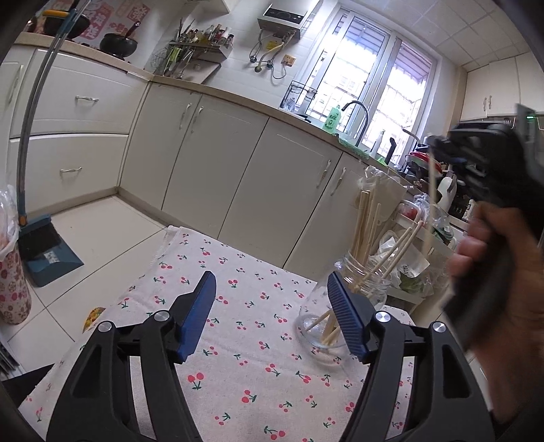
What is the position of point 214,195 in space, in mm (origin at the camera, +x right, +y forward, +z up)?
(-278, 1017, 128)

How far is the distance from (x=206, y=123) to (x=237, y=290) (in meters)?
0.906

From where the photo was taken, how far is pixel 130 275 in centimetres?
66.8

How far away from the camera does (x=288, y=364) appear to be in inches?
7.00

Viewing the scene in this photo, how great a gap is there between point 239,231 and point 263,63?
1.256m

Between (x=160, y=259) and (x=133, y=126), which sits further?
(x=133, y=126)

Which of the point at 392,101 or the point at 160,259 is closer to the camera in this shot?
the point at 160,259

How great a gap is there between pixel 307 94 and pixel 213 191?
41.87 inches

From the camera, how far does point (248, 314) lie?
0.227 meters

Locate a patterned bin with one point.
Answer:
(12, 282)

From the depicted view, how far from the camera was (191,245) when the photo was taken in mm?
293

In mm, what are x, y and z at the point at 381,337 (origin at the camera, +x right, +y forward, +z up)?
(42, 63, -44)

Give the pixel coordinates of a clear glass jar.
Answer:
[371, 290]

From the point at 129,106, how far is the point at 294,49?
1.243m

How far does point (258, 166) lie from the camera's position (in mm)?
951

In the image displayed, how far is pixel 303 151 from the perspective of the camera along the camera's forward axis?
2.978 ft

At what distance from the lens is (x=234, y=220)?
1.045 metres

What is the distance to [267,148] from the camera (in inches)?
36.28

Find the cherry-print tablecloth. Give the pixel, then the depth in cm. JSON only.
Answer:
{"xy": [238, 340], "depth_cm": 18.5}

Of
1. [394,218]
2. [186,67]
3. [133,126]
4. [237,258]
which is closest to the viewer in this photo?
[237,258]

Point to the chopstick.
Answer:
(431, 201)
